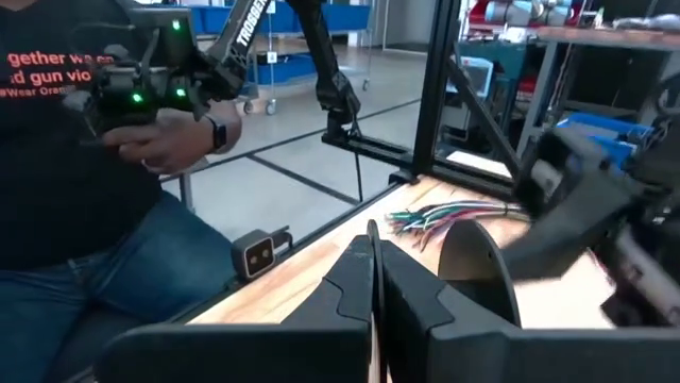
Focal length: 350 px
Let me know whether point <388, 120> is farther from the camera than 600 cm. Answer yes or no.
no

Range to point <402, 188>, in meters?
0.665 m

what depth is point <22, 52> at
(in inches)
18.9 in

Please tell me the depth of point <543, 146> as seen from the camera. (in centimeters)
20.0 cm

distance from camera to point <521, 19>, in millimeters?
2103 mm

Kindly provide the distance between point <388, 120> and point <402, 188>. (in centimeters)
313.0 cm

